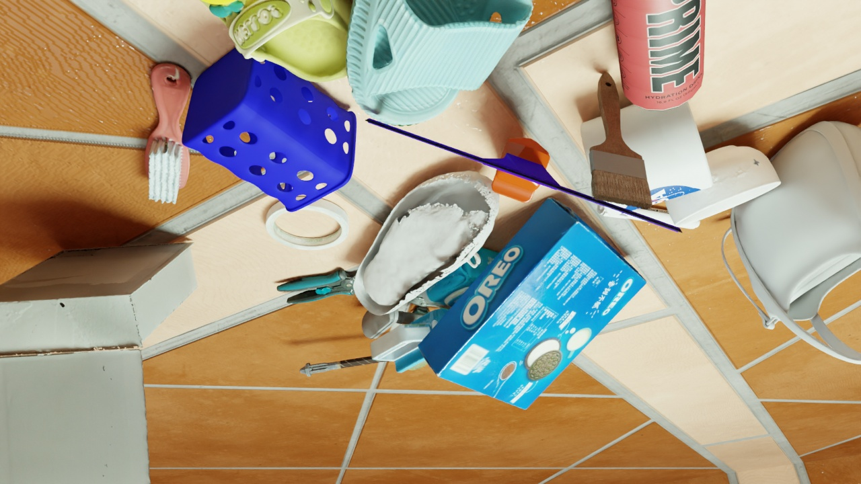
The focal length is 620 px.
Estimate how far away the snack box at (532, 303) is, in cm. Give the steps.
Opposite edges: (600, 235), (464, 387)
Actual size ≈ 24.8 cm
Apparent size = √((600 − 464)² + (387 − 235)²) = 204 px
Distance from the camera = focal length × actual size ÷ apparent size = 620 × 24.8 ÷ 204 = 75.4 cm
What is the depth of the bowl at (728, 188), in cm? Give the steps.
Opposite edges: (665, 206), (767, 158)
Actual size ≈ 11.3 cm
Apparent size = √((767 − 665)² + (206 − 158)²) = 113 px
Distance from the camera = focal length × actual size ÷ apparent size = 620 × 11.3 ÷ 113 = 62.0 cm
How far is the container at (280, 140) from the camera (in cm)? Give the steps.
Opposite edges: (195, 81), (350, 179)
Actual size ≈ 15.3 cm
Apparent size = √((350 − 195)² + (179 − 81)²) = 183 px
Distance from the camera = focal length × actual size ÷ apparent size = 620 × 15.3 ÷ 183 = 51.8 cm
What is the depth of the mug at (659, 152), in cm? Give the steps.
Opposite edges: (586, 154), (694, 121)
Actual size ≈ 10.5 cm
Apparent size = √((694 − 586)² + (154 − 121)²) = 113 px
Distance from the camera = focal length × actual size ÷ apparent size = 620 × 10.5 ÷ 113 = 57.6 cm
